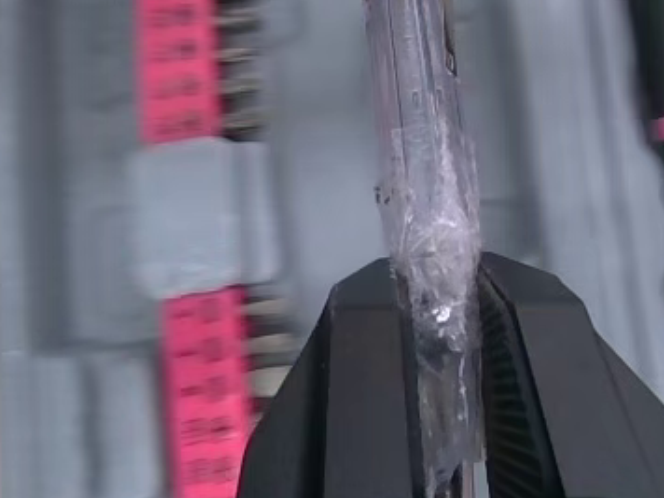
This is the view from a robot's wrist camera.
Farther one, point (x=554, y=413) or point (x=482, y=286)?
Answer: Point (x=482, y=286)
Please tell me the depth of point (x=562, y=392) as seen from the camera.
Answer: 65 mm
Point (x=349, y=303) is how far from the camera?
Answer: 81 mm
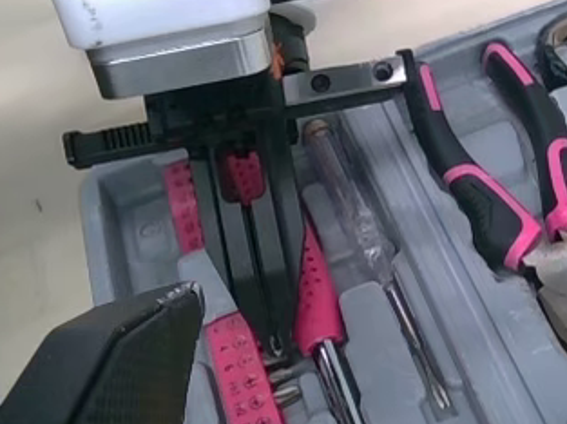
Farther one, point (x=265, y=343) or point (x=149, y=423)?
Answer: Point (x=265, y=343)
Please tell me the depth of point (x=67, y=15) as seen from the camera.
Answer: 170 mm
Point (x=368, y=350) is how far from the camera?
Answer: 236 mm
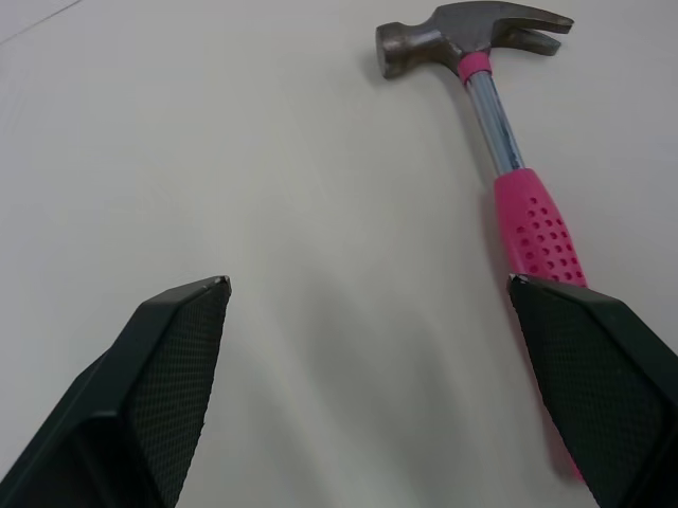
Farther one, point (x=550, y=257) or point (x=184, y=438)?
Answer: Point (x=550, y=257)
Please tell me the depth of point (x=460, y=366) as seen from the camera.
Answer: 143 mm
Point (x=491, y=128) is how far from the camera?
Answer: 161 mm
